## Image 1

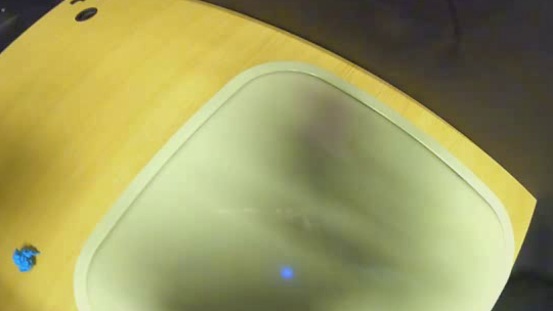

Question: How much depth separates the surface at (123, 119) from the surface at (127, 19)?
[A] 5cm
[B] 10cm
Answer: B

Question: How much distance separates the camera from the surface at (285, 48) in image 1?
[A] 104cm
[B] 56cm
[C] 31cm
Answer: B

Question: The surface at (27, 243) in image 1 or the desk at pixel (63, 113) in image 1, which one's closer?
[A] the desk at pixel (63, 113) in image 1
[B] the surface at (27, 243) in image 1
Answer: B

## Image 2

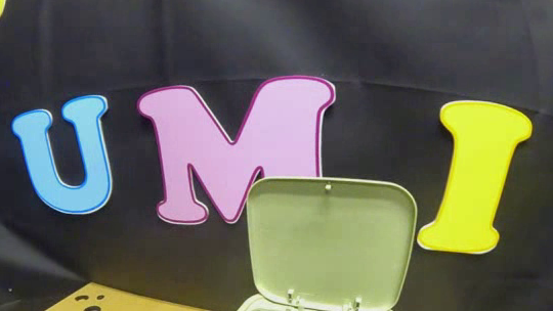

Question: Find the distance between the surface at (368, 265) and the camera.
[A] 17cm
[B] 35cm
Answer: B

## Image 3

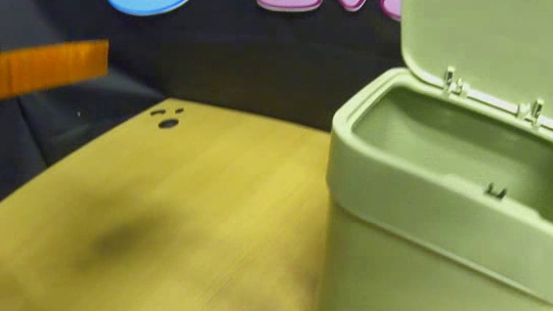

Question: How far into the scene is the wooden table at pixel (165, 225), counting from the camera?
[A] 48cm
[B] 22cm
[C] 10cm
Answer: A

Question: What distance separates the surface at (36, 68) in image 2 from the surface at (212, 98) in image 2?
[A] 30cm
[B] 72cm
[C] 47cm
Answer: C

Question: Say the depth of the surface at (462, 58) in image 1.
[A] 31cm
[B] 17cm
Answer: A

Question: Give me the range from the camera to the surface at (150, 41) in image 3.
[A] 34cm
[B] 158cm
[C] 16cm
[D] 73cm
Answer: D

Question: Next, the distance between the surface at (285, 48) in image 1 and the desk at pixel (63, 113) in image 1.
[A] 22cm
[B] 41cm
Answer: B

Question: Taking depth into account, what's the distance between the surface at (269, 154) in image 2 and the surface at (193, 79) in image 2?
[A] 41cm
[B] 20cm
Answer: B

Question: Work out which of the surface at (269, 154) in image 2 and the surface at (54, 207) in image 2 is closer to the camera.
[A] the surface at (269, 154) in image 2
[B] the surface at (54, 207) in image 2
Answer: A

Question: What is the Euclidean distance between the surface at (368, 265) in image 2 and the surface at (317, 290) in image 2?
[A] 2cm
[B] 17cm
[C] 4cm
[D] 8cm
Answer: D

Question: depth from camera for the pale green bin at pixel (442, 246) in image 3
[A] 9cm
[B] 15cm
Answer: B

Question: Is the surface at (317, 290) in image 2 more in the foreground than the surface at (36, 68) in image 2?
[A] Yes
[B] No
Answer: A

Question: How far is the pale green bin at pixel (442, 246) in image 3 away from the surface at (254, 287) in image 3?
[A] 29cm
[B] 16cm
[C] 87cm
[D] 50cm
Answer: A

